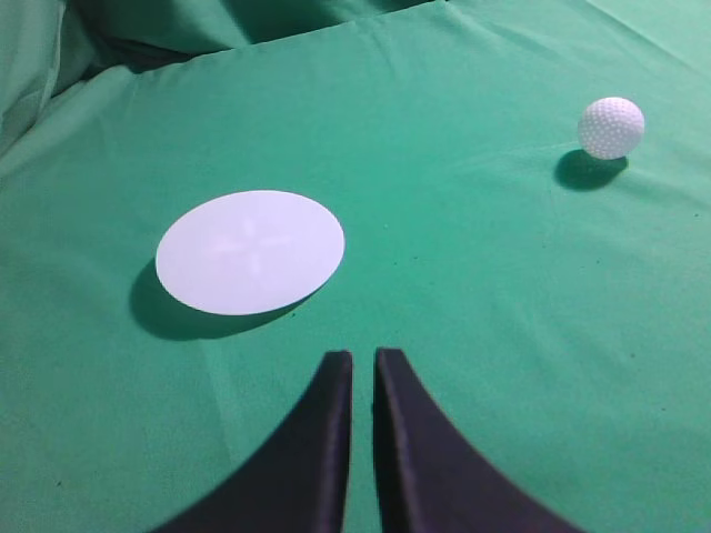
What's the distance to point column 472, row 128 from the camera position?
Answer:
Approximately 43 cm.
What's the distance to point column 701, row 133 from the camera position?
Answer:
Approximately 38 cm.
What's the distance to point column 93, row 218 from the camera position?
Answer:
Approximately 42 cm.
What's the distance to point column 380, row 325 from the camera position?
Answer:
Approximately 29 cm.
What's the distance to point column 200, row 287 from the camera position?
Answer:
Approximately 33 cm.
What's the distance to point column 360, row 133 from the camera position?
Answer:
Approximately 46 cm.
